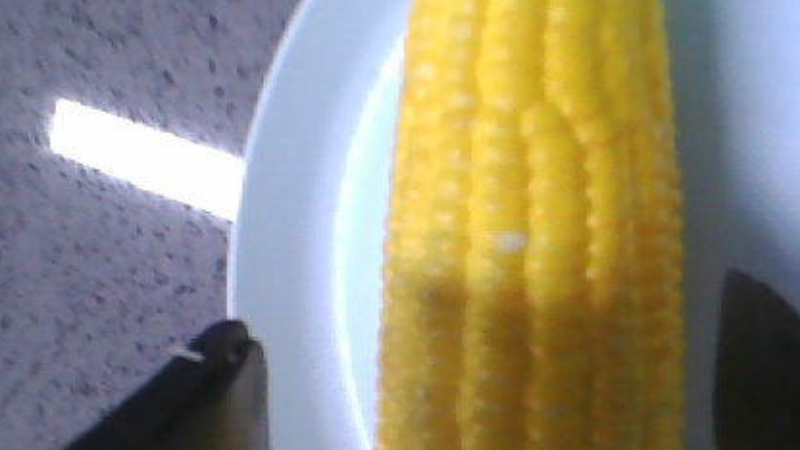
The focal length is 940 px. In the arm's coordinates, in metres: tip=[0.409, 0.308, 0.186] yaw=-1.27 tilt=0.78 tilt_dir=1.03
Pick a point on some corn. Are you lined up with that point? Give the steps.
Corn: pixel (531, 333)
Going straight down, the gripper lands at: (573, 374)
Error right in the image ≈ -0.006 m
Error up in the image ≈ 0.006 m
Image right, in the arm's axes = (cos(yaw), sin(yaw)) = (cos(-1.27), sin(-1.27)) = (0.296, -0.955)
Image up, in the arm's axes = (-sin(yaw), cos(yaw)) = (0.955, 0.296)
Move = error right * image right + error up * image up = -0.006 * (0.296, -0.955) + 0.006 * (0.955, 0.296) = (0.004, 0.008) m
New position = tip + move = (0.409, 0.308) + (0.004, 0.008) = (0.413, 0.316) m
Distance to move = sqrt(0.004^2 + 0.008^2) = 0.009 m
Lined up (within 0.02 m)? 0.009 < 0.02, so yes
